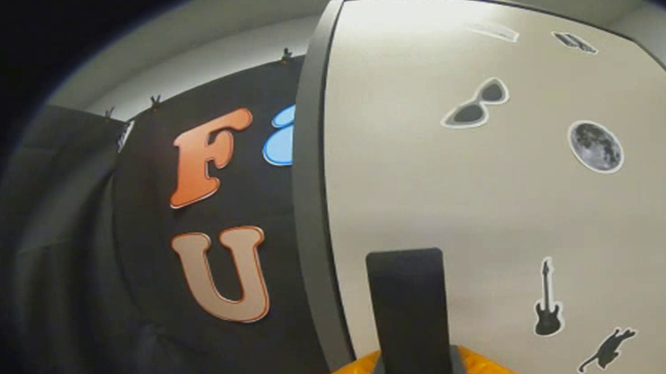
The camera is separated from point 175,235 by 79.3 cm.
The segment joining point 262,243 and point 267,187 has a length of 15.9 cm.
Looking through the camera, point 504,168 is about 15.8 cm away.
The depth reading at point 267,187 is 74.7 cm.
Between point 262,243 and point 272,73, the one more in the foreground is point 262,243.
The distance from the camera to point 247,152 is 78.7 cm.
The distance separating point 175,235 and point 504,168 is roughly 87.8 cm.
